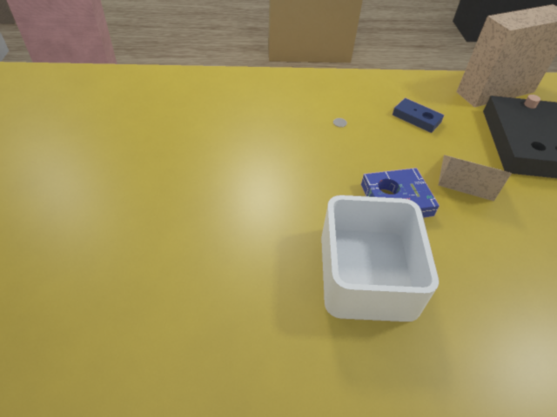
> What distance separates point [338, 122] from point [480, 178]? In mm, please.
194 millimeters.
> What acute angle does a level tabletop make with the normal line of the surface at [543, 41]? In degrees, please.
0 deg.
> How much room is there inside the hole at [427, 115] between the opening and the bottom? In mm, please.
6 millimeters.
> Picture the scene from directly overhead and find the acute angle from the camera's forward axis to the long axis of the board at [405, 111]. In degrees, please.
54 deg.
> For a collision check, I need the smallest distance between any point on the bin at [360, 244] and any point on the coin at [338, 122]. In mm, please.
176 millimeters.
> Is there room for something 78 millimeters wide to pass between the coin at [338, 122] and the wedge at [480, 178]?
Yes.
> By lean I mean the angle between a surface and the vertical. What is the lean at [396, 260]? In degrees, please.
90 deg.
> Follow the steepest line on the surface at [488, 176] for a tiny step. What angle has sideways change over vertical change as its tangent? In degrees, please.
0 deg.
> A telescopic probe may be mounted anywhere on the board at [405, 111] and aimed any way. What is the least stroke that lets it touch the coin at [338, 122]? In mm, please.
70 millimeters.
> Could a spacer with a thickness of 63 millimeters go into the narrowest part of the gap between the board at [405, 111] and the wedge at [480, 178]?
No.
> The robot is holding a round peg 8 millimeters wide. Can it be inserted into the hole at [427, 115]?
Yes.
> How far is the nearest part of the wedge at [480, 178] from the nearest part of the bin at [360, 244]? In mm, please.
97 millimeters.
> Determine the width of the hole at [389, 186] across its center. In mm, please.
25 millimeters.
